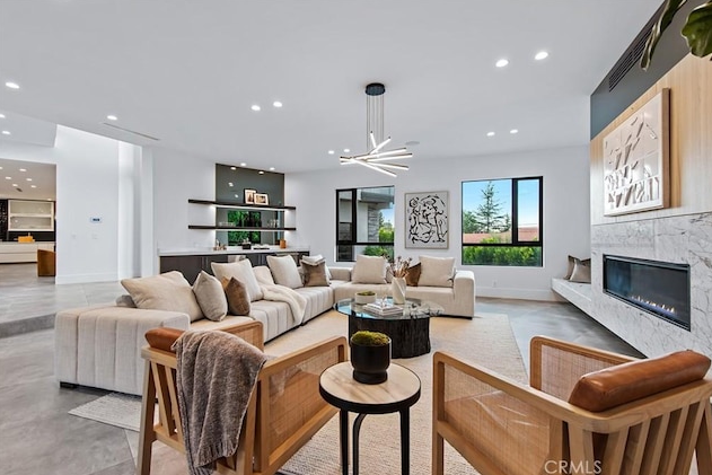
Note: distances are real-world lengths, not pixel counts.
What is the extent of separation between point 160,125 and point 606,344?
629cm

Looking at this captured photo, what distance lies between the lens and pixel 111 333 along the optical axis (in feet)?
7.99

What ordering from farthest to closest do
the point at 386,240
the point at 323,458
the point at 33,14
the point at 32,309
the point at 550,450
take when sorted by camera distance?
the point at 386,240 → the point at 32,309 → the point at 33,14 → the point at 323,458 → the point at 550,450

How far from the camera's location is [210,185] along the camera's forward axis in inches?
280

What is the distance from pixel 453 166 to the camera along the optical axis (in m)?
6.87

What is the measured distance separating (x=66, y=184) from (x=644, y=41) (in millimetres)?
9381

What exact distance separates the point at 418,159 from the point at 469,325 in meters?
3.83

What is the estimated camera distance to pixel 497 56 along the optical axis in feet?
9.75

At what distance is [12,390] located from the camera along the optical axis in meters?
2.53

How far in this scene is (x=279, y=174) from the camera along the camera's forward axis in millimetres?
8560

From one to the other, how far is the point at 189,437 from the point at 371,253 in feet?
21.4

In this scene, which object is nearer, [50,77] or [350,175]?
[50,77]

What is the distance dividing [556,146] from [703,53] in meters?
5.88

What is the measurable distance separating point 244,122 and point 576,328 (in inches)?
205

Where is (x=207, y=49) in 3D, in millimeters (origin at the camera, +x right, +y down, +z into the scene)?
(-1256, -1591, 2842)

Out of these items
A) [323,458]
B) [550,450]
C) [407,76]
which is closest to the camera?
[550,450]

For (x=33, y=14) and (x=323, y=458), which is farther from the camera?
(x=33, y=14)

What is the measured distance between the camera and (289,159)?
23.2 feet

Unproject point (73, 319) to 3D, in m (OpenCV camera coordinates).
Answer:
(-2.12, 0.62, 2.54)

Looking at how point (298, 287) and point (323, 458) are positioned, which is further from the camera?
point (298, 287)

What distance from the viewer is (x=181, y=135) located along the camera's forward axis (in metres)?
5.31

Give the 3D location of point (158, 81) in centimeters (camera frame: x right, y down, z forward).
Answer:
(-201, -159, 344)

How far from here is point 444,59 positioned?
9.84 ft
